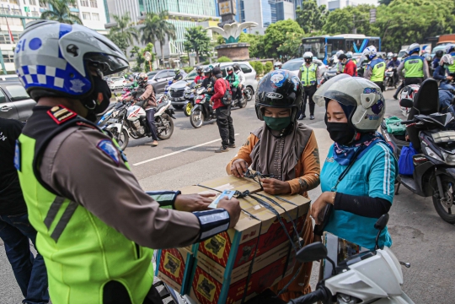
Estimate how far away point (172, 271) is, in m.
1.876
